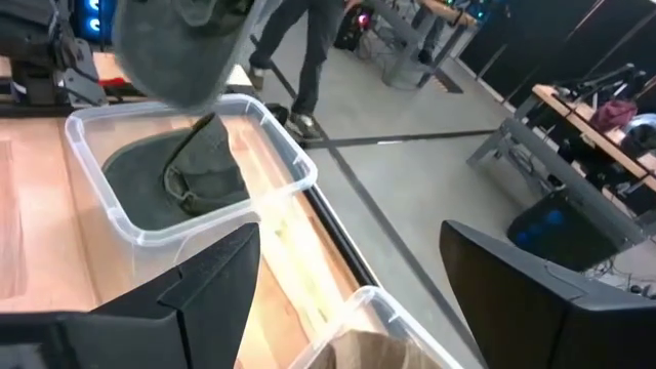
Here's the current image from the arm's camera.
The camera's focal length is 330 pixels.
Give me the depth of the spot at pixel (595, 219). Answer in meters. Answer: 2.25 meters.
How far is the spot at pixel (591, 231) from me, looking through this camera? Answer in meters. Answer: 2.23 meters.
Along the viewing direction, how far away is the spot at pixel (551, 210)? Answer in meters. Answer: 2.41 meters.
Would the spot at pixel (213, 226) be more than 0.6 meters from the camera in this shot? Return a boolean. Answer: False
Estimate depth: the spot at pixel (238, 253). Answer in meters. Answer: 0.08 meters.
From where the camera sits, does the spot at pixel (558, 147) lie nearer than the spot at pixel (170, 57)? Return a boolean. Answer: False
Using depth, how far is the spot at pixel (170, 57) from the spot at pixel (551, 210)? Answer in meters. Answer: 2.79 meters.
